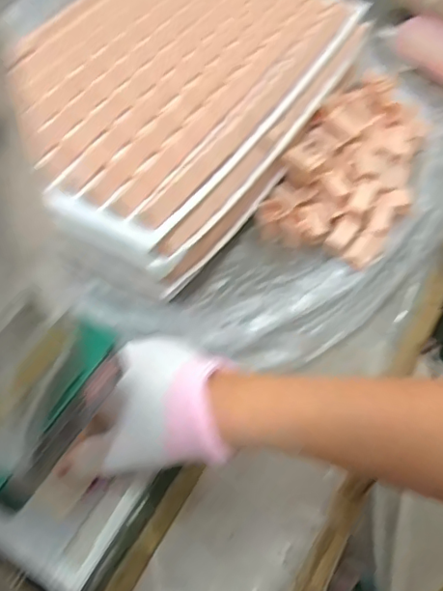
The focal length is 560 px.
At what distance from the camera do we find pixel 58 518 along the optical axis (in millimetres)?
373

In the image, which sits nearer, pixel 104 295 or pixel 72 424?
pixel 72 424

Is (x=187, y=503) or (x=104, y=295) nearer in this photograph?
(x=187, y=503)

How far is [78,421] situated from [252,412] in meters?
0.10

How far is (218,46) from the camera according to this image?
1.868ft

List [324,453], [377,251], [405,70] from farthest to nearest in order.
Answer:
[405,70] > [377,251] > [324,453]

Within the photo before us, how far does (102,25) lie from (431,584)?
0.64 meters

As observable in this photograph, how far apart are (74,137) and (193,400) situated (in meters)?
0.29

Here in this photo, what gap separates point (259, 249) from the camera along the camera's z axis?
54.4 centimetres

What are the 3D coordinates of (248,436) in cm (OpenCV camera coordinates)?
(1.6, 8.3, 32.7)

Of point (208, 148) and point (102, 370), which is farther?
point (208, 148)

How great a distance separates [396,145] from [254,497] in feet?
1.24

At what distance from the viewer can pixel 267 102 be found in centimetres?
52.6

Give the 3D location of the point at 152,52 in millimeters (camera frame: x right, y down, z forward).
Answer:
(-69, -247, 566)

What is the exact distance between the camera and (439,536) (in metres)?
0.48

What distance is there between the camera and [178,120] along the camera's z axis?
1.664 ft

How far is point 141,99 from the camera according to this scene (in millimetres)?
523

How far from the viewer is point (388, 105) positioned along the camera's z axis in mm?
594

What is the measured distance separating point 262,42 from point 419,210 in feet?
0.76

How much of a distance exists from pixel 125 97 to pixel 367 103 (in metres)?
0.26

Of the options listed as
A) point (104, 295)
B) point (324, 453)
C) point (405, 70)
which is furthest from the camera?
point (405, 70)

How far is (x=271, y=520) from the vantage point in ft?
1.34

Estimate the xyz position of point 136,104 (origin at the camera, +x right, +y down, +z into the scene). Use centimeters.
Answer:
(-7.9, -17.8, 52.2)
